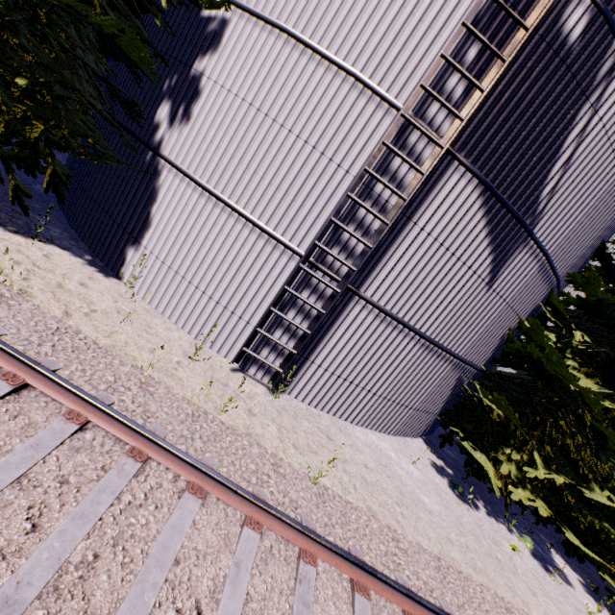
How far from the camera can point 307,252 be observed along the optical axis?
5793 mm

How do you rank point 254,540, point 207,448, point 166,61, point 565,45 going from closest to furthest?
point 254,540 → point 207,448 → point 565,45 → point 166,61

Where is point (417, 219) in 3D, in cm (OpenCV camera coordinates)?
(215, -172, 600)

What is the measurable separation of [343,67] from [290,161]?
1.78m

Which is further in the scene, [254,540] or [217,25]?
[217,25]

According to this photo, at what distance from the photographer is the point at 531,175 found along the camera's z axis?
6051 mm

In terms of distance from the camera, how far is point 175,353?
19.0 ft

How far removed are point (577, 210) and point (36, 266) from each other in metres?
11.0

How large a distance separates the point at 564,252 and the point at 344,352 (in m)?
5.96

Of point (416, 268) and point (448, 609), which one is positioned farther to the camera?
point (416, 268)

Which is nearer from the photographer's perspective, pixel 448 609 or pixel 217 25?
pixel 448 609

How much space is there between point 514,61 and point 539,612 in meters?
9.94

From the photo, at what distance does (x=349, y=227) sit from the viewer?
19.5 feet

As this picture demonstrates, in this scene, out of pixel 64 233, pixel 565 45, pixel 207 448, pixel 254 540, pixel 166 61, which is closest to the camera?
pixel 254 540

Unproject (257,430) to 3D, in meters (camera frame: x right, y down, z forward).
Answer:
(-0.87, 2.12, 5.33)

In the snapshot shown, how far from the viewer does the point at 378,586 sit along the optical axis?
3.78m

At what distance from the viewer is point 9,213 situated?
6.46m

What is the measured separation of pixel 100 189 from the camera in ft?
23.5

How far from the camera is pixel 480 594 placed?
199 inches

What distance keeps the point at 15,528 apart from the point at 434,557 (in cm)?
582

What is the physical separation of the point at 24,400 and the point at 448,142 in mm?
6880

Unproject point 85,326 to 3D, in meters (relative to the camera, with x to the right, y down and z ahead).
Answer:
(-3.60, 0.30, 4.98)

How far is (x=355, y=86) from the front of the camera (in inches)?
213
